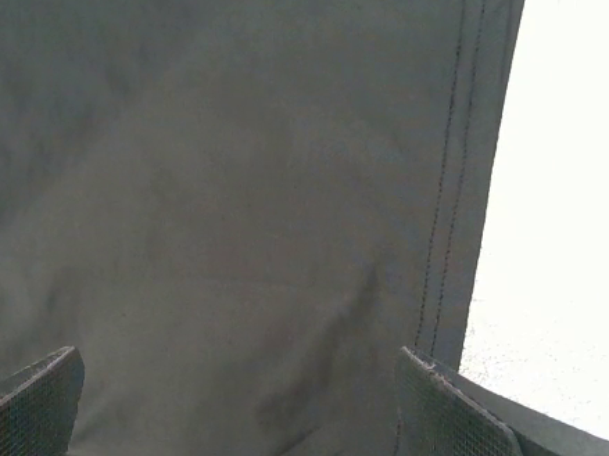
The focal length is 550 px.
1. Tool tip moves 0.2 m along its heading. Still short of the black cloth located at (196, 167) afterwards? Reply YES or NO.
NO
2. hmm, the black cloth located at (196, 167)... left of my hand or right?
left
